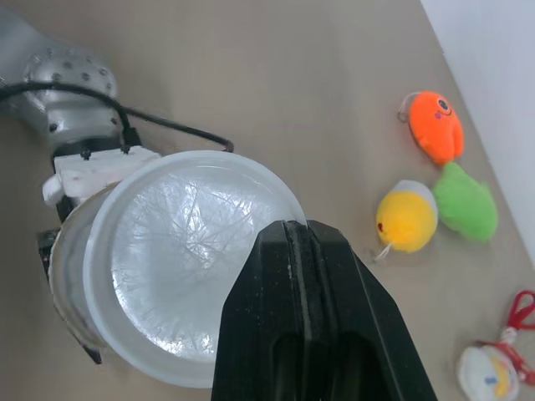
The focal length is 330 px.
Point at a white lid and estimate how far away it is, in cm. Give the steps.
Position in the image: (175, 230)
Endpoints: (122, 355), (237, 155)
Apparent span = √((237 - 122)² + (355 - 155)²) = 231 px
True span ≈ 7.0 cm
Depth = focal length · true span / apparent span = 330 · 7.0 / 231 = 10.0 cm
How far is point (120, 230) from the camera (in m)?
0.106
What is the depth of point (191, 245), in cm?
10.9
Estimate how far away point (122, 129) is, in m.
0.246
